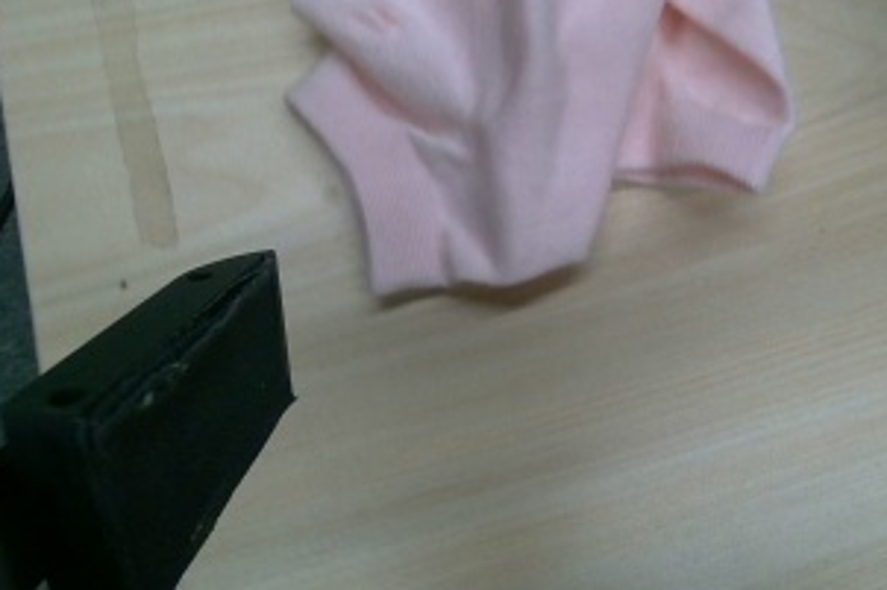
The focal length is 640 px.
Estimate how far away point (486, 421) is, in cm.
16.4
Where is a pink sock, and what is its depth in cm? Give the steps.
Pixel: (547, 110)
Edges: (305, 119), (636, 86)
Span in pixels = √((636 − 305)² + (119 − 86)²) = 333 px
Actual span ≈ 9.3 cm
Distance from the camera = focal length × actual span ÷ span in pixels = 640 × 9.3 ÷ 333 = 17.9 cm
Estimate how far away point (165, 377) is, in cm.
6.4
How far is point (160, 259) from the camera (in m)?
0.16
